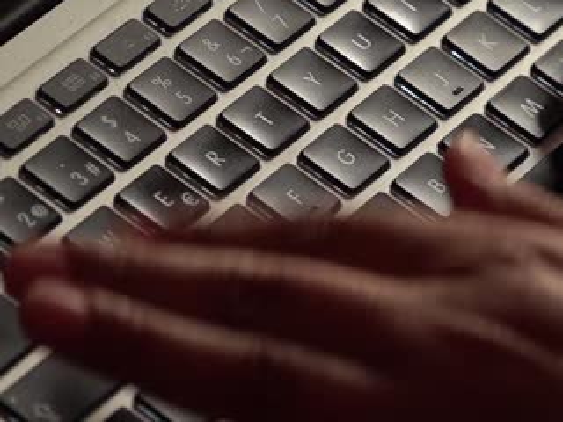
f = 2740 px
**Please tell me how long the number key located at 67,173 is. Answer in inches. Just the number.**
0.7

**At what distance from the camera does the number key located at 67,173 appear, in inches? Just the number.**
22.6

